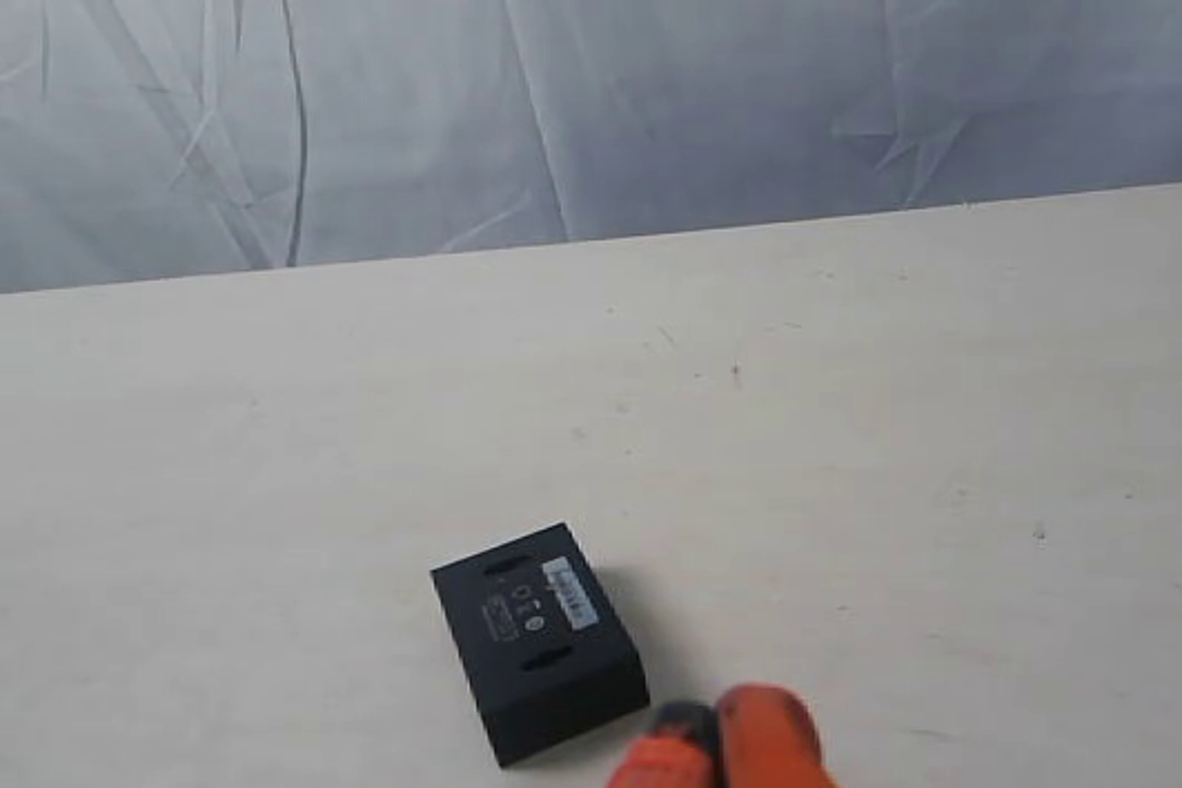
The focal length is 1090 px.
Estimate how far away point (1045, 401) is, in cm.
48.2
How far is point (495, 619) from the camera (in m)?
0.377
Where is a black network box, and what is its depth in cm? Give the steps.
Position in the image: (535, 635)
Edge pixels: (464, 670), (616, 613)
Size in pixels = sqrt((616 - 464)^2 + (670 - 613)^2) = 162 px
Real size ≈ 5.3 cm
Depth = focal length * real size / size in pixels = 1090 * 5.3 / 162 = 35.7 cm
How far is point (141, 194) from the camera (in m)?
0.874
